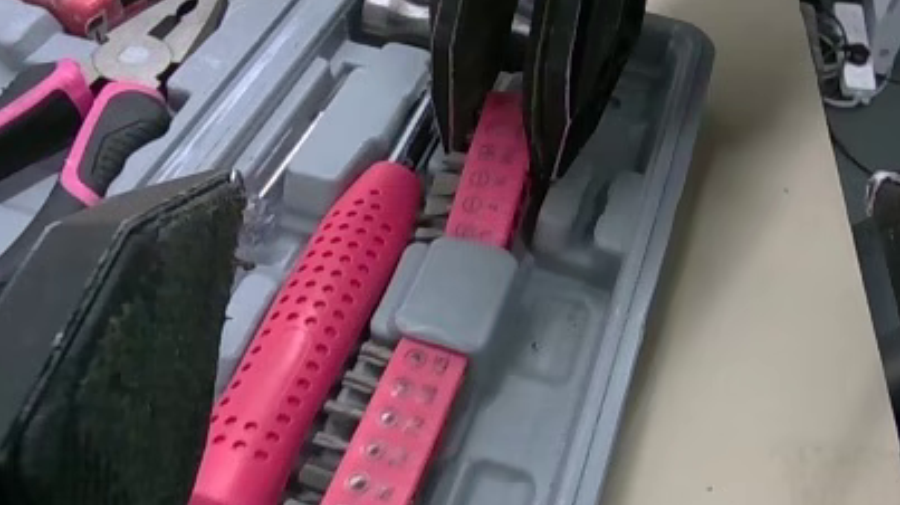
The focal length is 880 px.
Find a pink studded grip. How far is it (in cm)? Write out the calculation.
Location: (327, 300)
Opposite edges: (262, 323), (344, 363)
Apparent size = √((344 - 262)² + (363 - 323)²) = 91 px
Real size ≈ 2.0 cm
Distance from the camera = focal length · real size / apparent size = 880 · 2.0 / 91 = 19.3 cm
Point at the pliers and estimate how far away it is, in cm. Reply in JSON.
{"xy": [103, 101], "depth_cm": 22.5}
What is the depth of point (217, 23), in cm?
26.3
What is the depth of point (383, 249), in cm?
20.7
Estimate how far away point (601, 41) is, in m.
0.210
